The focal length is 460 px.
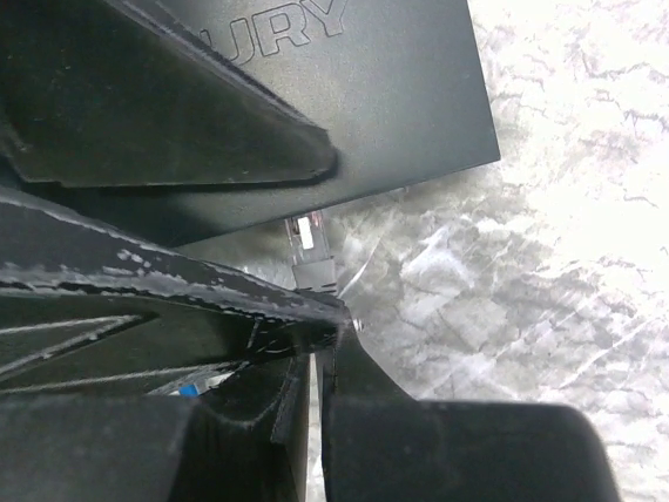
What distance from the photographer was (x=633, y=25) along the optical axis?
0.479 feet

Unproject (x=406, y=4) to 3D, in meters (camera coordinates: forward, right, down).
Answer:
(0.123, 0.019, -0.066)

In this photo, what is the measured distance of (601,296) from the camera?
159 mm

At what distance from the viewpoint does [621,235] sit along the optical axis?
0.156 metres

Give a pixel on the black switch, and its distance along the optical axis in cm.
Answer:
[423, 76], 12.6 cm

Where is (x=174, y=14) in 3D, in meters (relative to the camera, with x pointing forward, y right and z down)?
(0.122, -0.042, -0.062)

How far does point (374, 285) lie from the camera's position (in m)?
0.161

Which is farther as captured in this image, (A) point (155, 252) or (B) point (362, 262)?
(B) point (362, 262)

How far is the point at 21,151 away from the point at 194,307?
0.235 feet

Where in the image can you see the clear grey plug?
(311, 255)

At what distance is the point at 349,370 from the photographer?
3.58 inches

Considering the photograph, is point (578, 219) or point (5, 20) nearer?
point (5, 20)

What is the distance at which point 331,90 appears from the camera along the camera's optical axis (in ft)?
0.413

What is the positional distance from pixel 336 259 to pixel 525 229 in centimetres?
6.5

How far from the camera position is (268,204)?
130 mm

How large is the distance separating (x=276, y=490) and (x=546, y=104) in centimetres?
14.3

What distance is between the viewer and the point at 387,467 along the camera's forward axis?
1.20 inches

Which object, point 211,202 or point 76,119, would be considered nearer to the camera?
point 76,119
